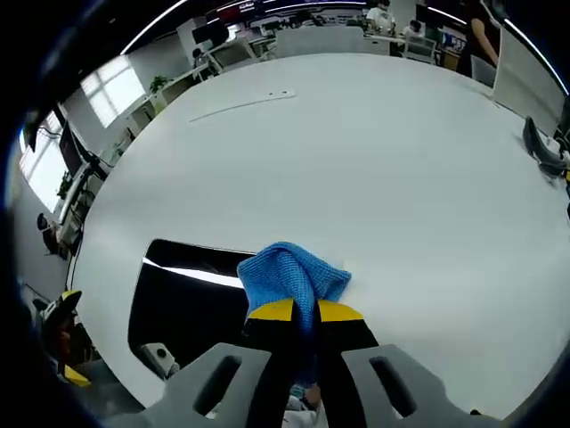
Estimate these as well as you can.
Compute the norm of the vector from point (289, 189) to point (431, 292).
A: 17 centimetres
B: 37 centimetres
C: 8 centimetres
A: 17 centimetres
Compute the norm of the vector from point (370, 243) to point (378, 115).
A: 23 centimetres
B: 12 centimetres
A: 23 centimetres
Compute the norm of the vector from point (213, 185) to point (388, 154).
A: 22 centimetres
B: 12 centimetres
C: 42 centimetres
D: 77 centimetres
A: 22 centimetres
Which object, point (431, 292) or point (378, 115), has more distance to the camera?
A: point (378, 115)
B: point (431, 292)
A: point (378, 115)
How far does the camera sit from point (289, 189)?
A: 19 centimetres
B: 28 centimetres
A: 19 centimetres
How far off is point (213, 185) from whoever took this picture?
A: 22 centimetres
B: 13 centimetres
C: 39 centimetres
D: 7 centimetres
A: 22 centimetres
